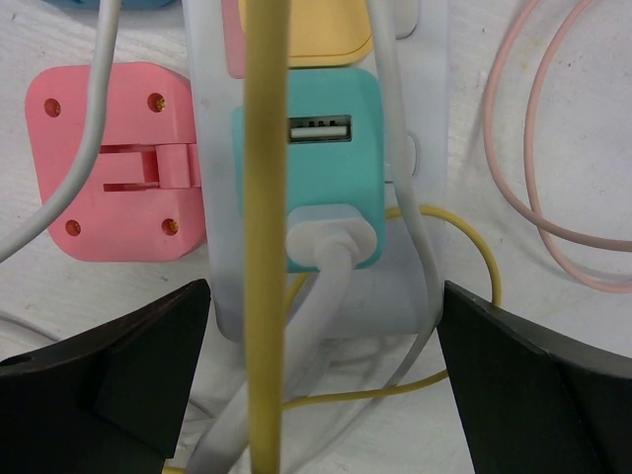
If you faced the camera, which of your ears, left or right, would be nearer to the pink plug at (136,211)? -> right
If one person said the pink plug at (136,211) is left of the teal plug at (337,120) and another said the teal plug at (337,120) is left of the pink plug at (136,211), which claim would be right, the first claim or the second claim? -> the first claim
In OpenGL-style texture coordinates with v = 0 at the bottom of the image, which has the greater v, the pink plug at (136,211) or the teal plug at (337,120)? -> the teal plug
